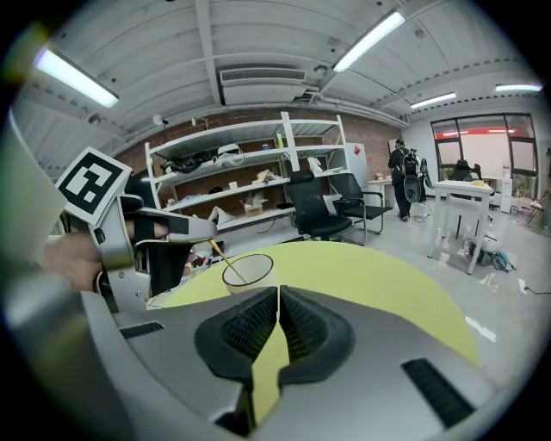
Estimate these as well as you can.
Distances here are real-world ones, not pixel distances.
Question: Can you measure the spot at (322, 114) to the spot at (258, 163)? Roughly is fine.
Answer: 7 feet

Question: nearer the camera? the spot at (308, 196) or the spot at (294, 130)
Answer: the spot at (308, 196)

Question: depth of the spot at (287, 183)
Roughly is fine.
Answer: 7 feet

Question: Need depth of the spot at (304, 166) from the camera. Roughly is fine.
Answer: 9 feet

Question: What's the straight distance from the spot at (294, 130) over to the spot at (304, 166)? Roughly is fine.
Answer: 3 feet

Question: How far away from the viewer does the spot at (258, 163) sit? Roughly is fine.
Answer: 8 feet

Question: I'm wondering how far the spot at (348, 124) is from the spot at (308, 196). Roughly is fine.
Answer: 10 feet

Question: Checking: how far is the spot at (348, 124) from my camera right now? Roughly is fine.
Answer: 10 feet

